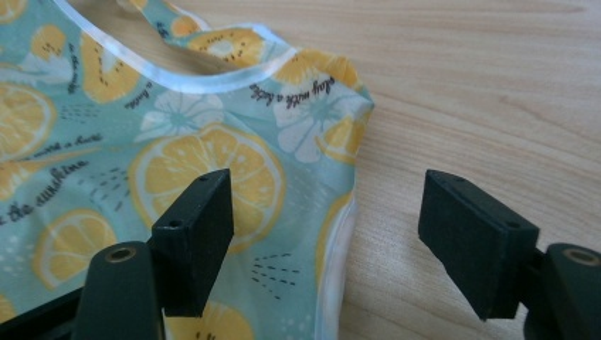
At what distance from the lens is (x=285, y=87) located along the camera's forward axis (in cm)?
14.7

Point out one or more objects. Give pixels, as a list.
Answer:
- white-trimmed hem [333, 234]

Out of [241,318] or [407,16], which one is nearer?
[241,318]

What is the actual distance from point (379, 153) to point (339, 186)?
3.6 centimetres

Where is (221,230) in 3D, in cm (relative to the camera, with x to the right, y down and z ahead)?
(-2.3, 1.8, 9.3)

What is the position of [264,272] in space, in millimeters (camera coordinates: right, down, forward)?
(-12, 35, 105)

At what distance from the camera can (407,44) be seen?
15.5 centimetres

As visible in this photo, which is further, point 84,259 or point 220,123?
point 220,123

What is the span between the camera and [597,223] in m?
0.108

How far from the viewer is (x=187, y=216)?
73 mm

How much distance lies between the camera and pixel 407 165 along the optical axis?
13.2 cm

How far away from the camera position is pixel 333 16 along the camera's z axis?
0.174 m

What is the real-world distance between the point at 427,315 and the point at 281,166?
0.078 m

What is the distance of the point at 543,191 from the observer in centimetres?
11.6

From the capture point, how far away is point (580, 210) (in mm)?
111

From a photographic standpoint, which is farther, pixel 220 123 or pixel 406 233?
pixel 220 123

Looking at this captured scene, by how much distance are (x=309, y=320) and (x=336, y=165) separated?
5.4 cm
